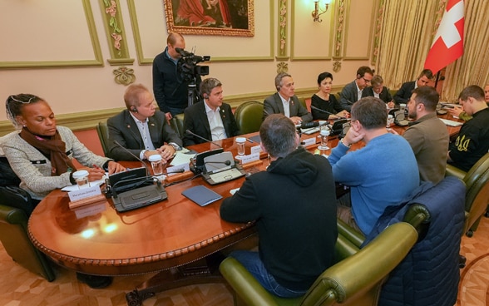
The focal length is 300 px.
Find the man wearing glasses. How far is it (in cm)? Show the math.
Location: (355, 87)
Edge pixels: (343, 107), (369, 67)
Apparent size = sqrt((369 - 343)^2 + (107 - 67)^2) = 48 px
Real size ≈ 69.2 cm
Depth = focal length * real size / apparent size = 300 * 69.2 / 48 = 432.5 cm
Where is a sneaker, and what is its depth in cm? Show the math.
Location: (95, 280)
Edge pixels: (76, 277), (111, 283)
Apparent size = sqrt((111 - 76)^2 + (283 - 277)^2) = 36 px
Real size ≈ 26.6 cm
Depth = focal length * real size / apparent size = 300 * 26.6 / 36 = 221.7 cm
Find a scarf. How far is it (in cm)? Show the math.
Location: (51, 150)
Edge pixels: (23, 127), (75, 170)
Apparent size = sqrt((75 - 23)^2 + (170 - 127)^2) = 67 px
Real size ≈ 47.6 cm
Depth = focal length * real size / apparent size = 300 * 47.6 / 67 = 213.1 cm
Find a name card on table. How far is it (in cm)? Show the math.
Location: (85, 196)
Edge pixels: (70, 200), (101, 192)
Apparent size = sqrt((101 - 70)^2 + (200 - 192)^2) = 32 px
Real size ≈ 18.8 cm
Depth = focal length * real size / apparent size = 300 * 18.8 / 32 = 176.2 cm
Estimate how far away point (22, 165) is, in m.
2.009
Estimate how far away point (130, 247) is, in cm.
143.1
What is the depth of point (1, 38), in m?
2.967
